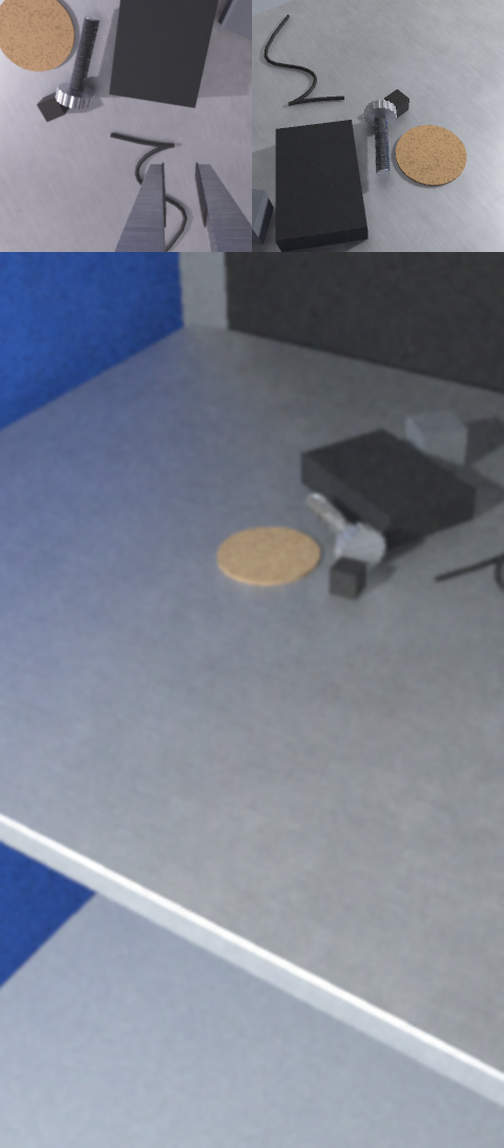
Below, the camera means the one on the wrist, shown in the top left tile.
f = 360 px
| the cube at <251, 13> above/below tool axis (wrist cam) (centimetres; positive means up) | 1.4 |
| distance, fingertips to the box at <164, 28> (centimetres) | 29.2 |
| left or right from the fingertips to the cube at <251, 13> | right |
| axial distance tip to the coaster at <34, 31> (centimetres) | 33.1 |
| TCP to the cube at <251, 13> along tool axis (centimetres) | 27.6 |
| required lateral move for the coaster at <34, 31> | left |
